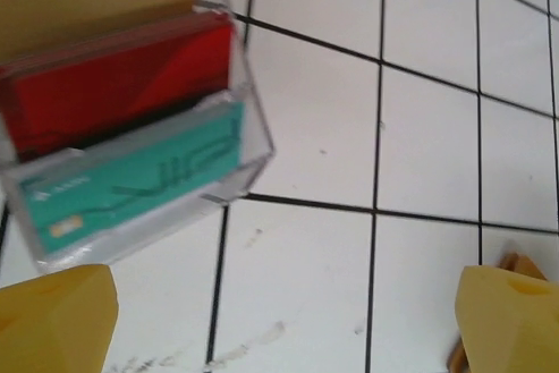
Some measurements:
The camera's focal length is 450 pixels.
Query: Should the gripper translate right or left in the image frame to decrease separation from the red credit card seen at 59,98?
Result: left
Query: Is the teal card seen at 86,202 located left or right of the gripper in the camera view?
Result: left
Query: The direction from the teal card seen at 86,202 to the red credit card seen at 59,98 in the image: down or up?
Result: up
Query: moving the gripper 6 inches forward: do the fingertips end up past the teal card seen at 86,202? Yes or no?
Result: Yes
